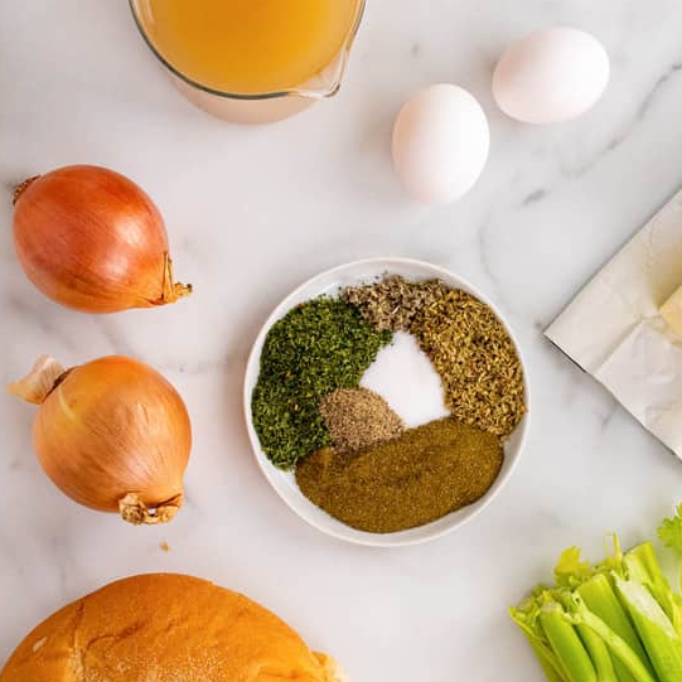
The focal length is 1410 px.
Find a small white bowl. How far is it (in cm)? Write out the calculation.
Location: (289, 483)
Edge pixels: (356, 261), (395, 546)
Span in pixels = √((395 − 356)² + (546 − 261)²) = 288 px
Actual span ≈ 13.0 cm
Distance from the camera = focal length × actual span ÷ span in pixels = 1410 × 13.0 ÷ 288 = 63.6 cm
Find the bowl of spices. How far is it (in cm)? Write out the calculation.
Location: (387, 401)
Edge pixels: (359, 261), (411, 543)
Span in pixels = √((411 − 359)² + (543 − 261)²) = 287 px
Actual span ≈ 12.9 cm
Distance from the camera = focal length × actual span ÷ span in pixels = 1410 × 12.9 ÷ 287 = 63.4 cm
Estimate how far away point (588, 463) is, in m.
0.664
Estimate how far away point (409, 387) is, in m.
0.641
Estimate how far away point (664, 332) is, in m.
0.655
